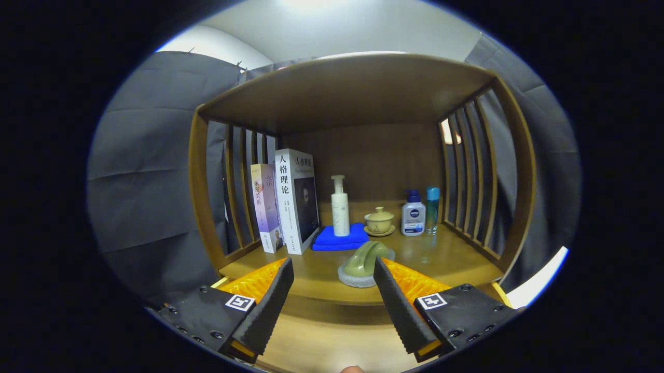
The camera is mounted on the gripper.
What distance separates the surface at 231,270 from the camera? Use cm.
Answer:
That's 27.2 cm.
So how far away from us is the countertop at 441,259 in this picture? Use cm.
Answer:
I'd say 26.8 cm.
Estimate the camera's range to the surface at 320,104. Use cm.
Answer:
About 32.0 cm.
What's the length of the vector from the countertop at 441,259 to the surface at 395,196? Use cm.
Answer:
approx 27.3 cm
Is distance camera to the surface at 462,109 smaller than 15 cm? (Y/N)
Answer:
N
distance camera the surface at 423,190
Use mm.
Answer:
About 477 mm.
